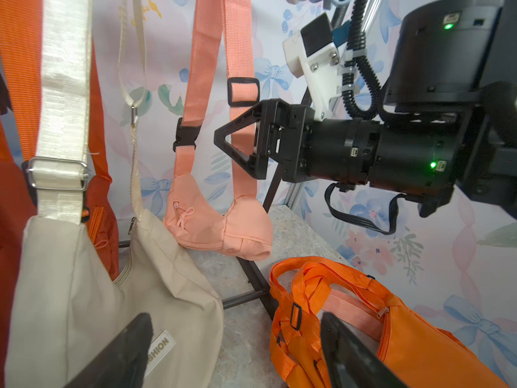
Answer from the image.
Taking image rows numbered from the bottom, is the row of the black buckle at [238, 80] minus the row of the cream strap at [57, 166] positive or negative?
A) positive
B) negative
A)
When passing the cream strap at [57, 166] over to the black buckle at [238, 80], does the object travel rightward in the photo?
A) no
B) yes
B)
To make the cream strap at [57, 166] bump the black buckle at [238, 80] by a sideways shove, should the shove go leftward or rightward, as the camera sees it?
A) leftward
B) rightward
B)
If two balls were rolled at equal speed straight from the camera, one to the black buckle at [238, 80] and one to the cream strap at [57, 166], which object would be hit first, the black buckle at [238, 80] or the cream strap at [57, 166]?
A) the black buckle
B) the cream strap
B)
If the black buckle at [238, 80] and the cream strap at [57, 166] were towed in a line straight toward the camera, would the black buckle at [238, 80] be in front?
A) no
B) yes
A)
